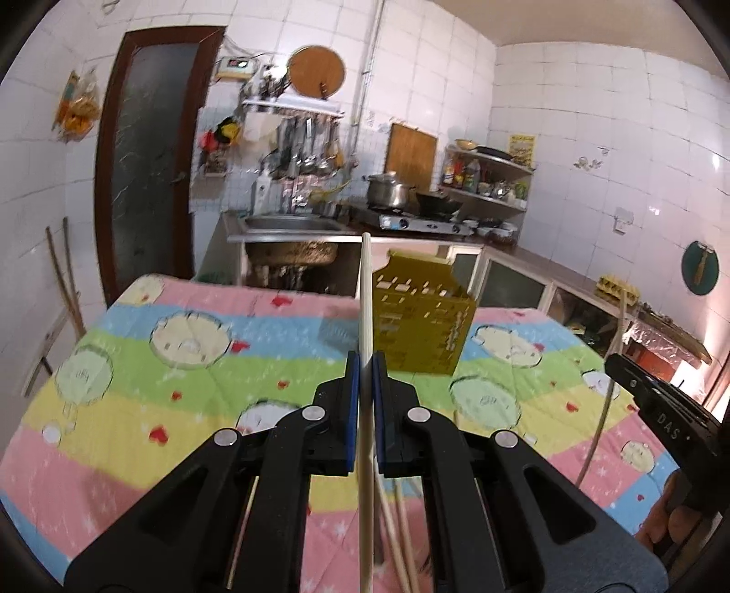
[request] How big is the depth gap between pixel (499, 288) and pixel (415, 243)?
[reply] ~0.26m
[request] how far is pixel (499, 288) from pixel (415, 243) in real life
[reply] ~0.70m
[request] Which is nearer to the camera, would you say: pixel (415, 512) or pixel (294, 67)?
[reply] pixel (415, 512)
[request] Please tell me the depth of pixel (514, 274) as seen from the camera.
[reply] ~1.58m
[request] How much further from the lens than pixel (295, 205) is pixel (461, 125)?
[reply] ~0.41m
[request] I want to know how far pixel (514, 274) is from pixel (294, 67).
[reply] ~1.82m
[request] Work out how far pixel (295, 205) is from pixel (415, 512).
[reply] ~1.60m
